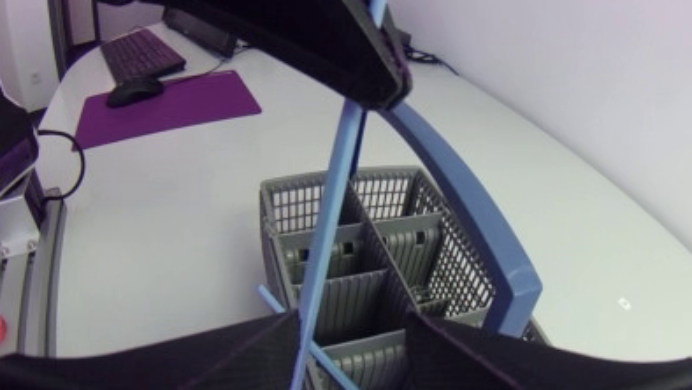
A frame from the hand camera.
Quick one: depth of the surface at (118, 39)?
~1.049 meters.
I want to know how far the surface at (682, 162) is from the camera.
~0.506 meters.
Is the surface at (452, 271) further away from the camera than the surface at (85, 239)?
No.
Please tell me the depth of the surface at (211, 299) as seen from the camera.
~0.369 meters.
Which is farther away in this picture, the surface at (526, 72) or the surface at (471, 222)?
The surface at (526, 72).
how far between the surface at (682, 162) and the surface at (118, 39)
~1.470 meters.
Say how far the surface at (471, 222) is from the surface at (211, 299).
~0.292 meters.
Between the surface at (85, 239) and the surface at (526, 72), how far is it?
~0.877 meters.
